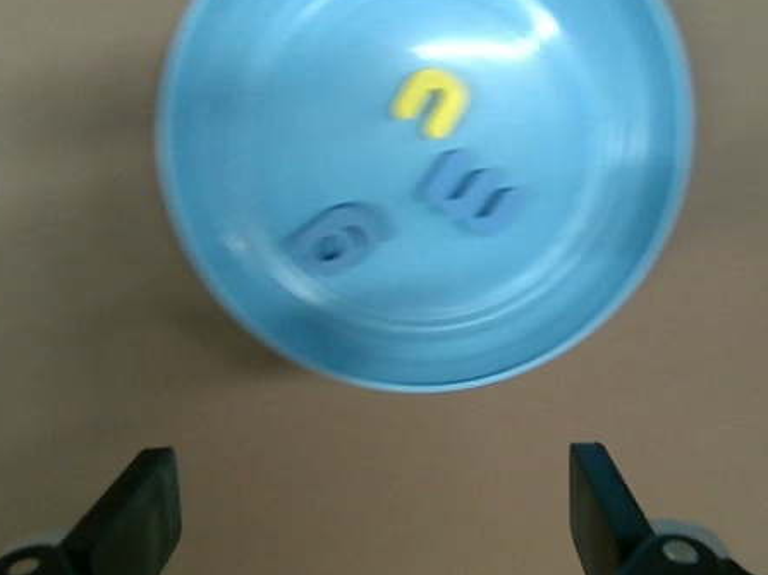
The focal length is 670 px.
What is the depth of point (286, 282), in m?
0.270
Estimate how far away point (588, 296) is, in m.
0.274
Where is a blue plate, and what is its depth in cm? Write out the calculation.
Position in the image: (425, 119)
Endpoints: (158, 127), (691, 127)
Size in the image = 691 − 158 = 533 px
Actual size ≈ 19.7 cm
Depth = focal length × actual size ÷ size in the image = 670 × 19.7 ÷ 533 = 24.8 cm
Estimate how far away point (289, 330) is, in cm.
26.4
